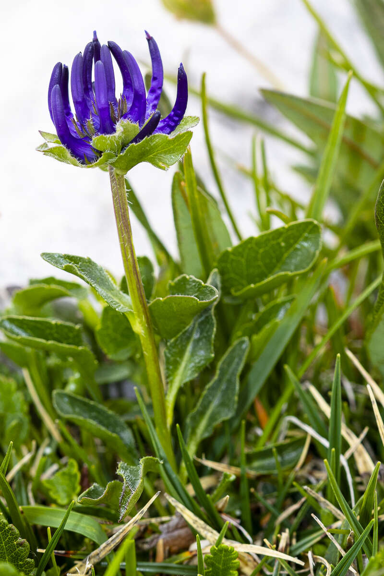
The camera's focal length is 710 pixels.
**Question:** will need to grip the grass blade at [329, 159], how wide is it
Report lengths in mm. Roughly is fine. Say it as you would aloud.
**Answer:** Three millimetres.

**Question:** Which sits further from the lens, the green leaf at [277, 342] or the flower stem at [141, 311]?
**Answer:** The green leaf.

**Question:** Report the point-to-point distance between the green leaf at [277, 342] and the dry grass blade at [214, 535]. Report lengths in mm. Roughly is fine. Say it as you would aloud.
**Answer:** Thirty-five millimetres.

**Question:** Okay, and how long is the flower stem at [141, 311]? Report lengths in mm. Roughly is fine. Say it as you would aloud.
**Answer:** Forty-four millimetres.

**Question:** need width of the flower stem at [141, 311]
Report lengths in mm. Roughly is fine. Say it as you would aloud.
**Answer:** Two millimetres.

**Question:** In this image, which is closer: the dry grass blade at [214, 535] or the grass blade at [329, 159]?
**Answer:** The dry grass blade.

